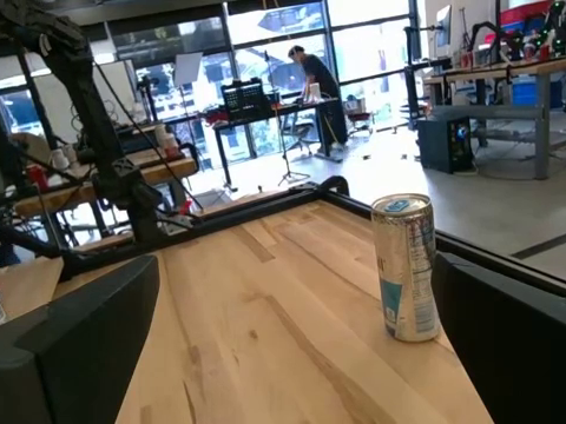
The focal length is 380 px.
end effector lateral offset to the silver can at pixel x=402, y=211 - right by 10.4 centimetres
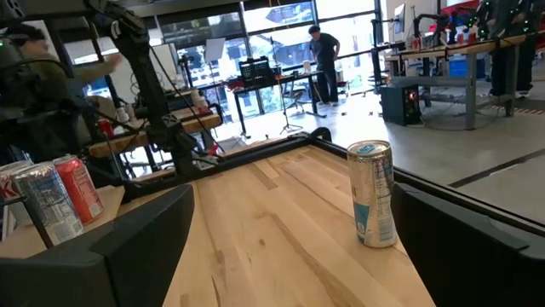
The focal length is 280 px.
end effector lateral offset to the silver can at pixel x=370, y=153 - right by 10.4 centimetres
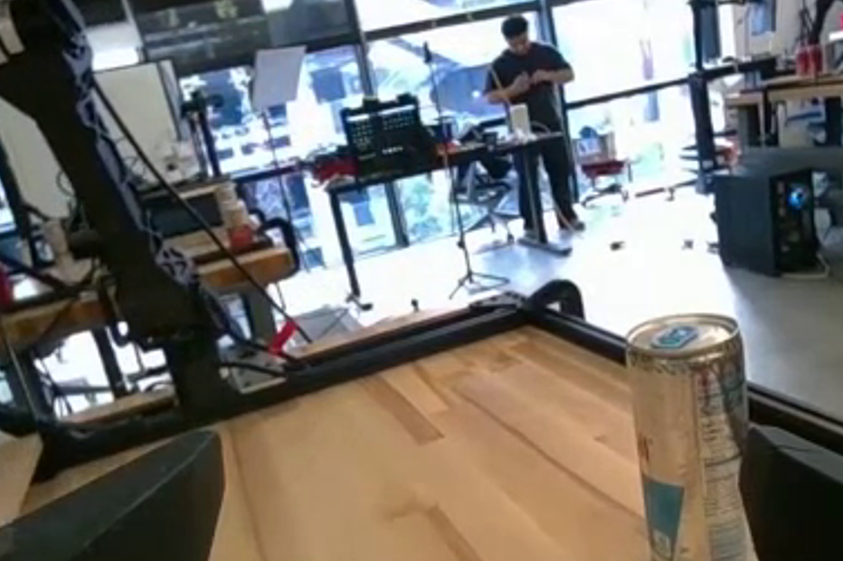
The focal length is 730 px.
end effector lateral offset to the silver can at pixel x=685, y=347 - right by 10.4 centimetres
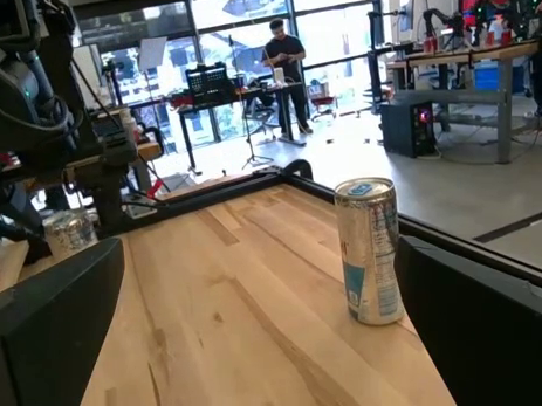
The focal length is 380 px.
end effector lateral offset to the silver can at pixel x=365, y=194 - right by 10.4 centimetres
